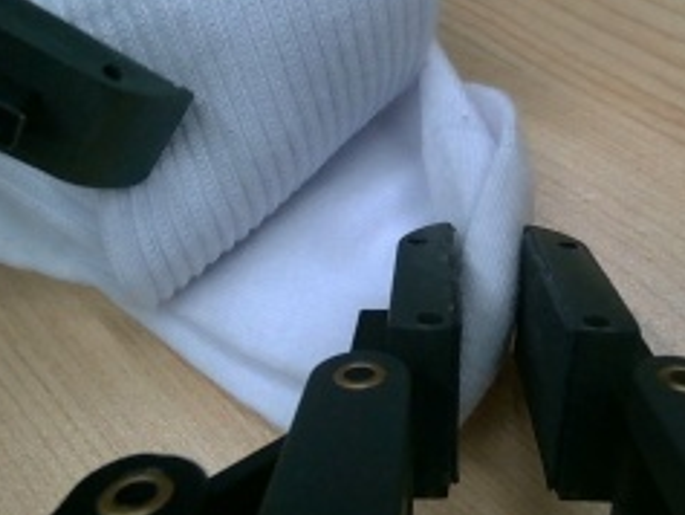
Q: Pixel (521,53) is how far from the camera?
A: I'd estimate 15.1 centimeters.
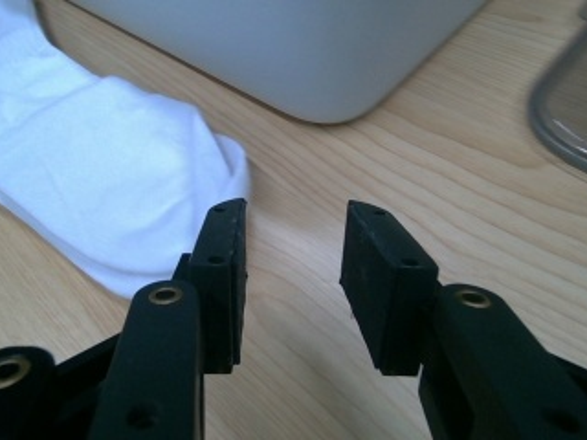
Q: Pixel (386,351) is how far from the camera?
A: I'd estimate 8.0 centimeters.
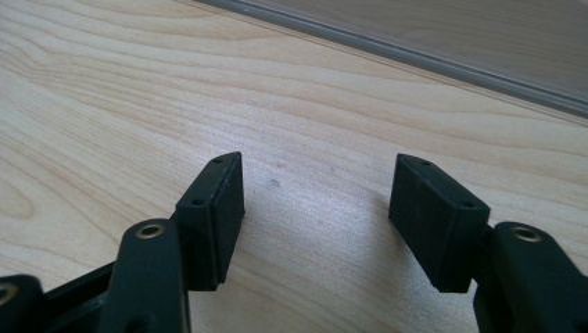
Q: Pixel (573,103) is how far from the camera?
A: I'd estimate 13.7 centimeters.
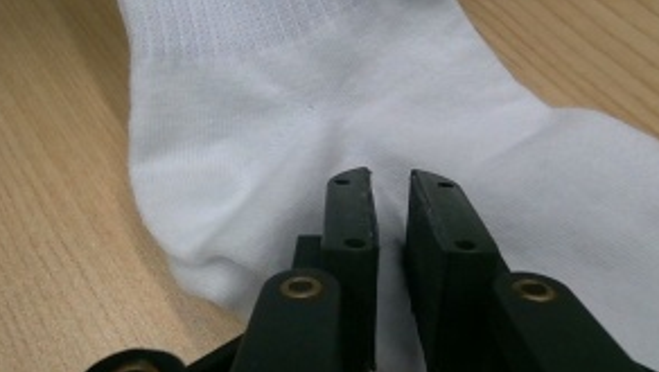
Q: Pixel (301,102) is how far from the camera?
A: I'd estimate 12.3 centimeters.
